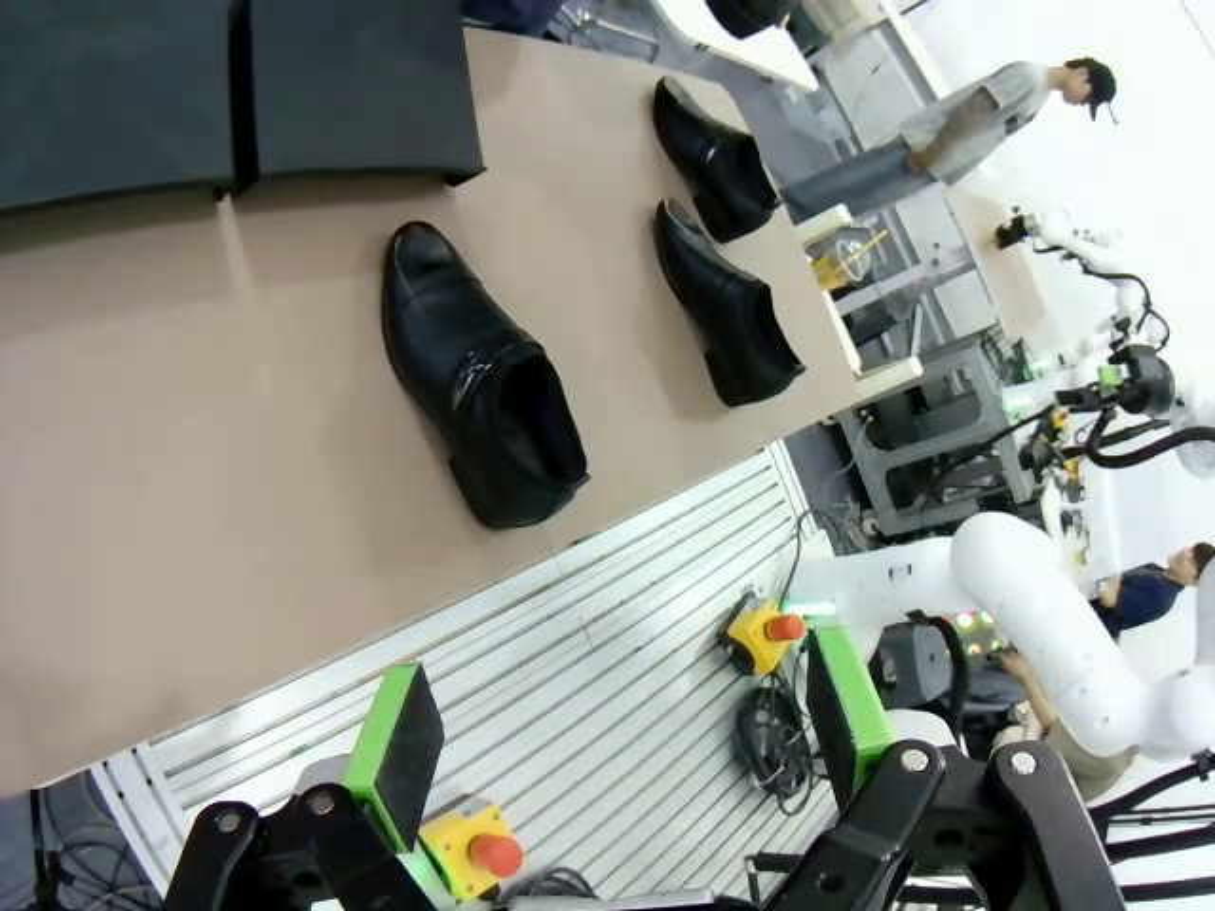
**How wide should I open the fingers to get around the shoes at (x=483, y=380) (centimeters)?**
10.5 cm

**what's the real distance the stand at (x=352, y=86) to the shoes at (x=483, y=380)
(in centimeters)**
27.0 cm

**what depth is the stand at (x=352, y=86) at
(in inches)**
18.4 in

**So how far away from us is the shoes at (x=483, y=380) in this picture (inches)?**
19.5 in

